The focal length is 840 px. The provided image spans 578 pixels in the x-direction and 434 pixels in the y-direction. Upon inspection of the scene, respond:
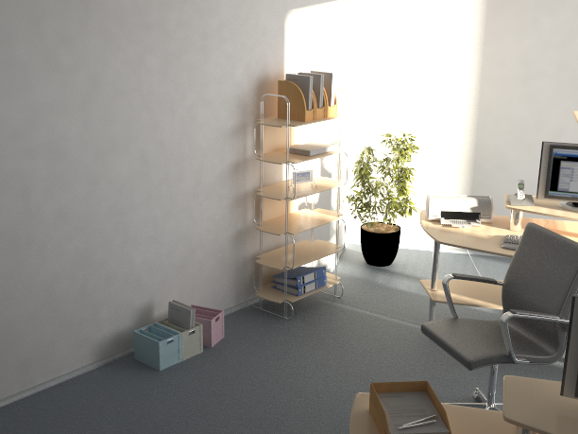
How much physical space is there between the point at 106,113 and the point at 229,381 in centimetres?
175

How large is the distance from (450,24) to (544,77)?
85 cm

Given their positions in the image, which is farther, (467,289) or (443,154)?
(443,154)

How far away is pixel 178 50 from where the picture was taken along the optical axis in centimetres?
518

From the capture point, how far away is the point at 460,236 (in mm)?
5418

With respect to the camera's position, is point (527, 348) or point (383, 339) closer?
point (527, 348)

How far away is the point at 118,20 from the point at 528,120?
12.0 feet

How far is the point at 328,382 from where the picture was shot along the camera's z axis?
198 inches

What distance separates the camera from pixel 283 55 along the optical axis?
19.5 feet

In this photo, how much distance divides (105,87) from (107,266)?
1.09 meters

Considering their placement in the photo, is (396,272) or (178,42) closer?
(178,42)

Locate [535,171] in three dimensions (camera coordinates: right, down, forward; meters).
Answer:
(2.02, -0.37, 7.08)

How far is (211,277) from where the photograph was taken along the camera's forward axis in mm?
5814

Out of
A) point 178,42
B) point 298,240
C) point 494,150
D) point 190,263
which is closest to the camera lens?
point 178,42

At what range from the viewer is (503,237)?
535 centimetres

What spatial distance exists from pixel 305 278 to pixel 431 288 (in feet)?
2.91

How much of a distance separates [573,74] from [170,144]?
11.2 feet

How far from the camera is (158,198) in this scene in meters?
5.29

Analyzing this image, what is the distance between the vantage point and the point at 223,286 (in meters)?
5.93

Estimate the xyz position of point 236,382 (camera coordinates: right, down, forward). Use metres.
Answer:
(-0.31, 0.99, 5.00)

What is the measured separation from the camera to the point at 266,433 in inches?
175

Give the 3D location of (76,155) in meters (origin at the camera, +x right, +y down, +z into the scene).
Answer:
(-1.22, -0.35, 4.75)

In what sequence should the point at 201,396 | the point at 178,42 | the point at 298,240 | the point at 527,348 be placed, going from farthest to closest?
the point at 298,240 > the point at 178,42 > the point at 201,396 > the point at 527,348
